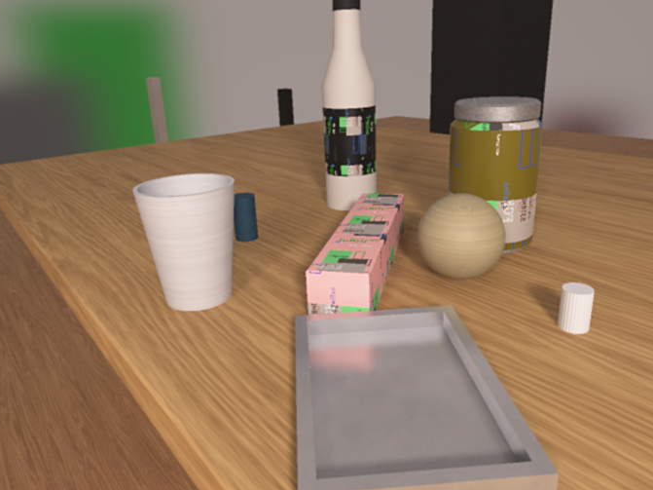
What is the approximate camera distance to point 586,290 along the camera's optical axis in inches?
12.86

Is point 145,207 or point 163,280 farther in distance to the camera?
point 163,280

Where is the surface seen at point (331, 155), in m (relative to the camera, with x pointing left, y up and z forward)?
(-0.005, 0.101, 0.592)

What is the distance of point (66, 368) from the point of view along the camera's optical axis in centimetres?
145.4

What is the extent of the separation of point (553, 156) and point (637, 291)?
0.51 m

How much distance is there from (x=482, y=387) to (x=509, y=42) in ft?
6.55

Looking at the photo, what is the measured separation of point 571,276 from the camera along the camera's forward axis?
412 mm

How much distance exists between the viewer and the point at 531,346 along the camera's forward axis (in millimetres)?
320

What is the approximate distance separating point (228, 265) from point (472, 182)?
0.701 feet

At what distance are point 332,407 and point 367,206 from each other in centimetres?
24.8

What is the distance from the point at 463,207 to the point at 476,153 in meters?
0.07

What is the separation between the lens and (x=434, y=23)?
214.7 centimetres

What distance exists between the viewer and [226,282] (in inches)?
15.37

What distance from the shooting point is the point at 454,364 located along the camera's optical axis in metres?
0.30

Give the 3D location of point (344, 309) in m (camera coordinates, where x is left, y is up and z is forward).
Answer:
(-0.012, -0.043, 0.350)

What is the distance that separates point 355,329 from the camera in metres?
0.34

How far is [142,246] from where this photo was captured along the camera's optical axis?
518 millimetres

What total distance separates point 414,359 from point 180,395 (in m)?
0.13

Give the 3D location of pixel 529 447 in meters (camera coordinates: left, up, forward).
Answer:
(-0.085, -0.085, 0.221)
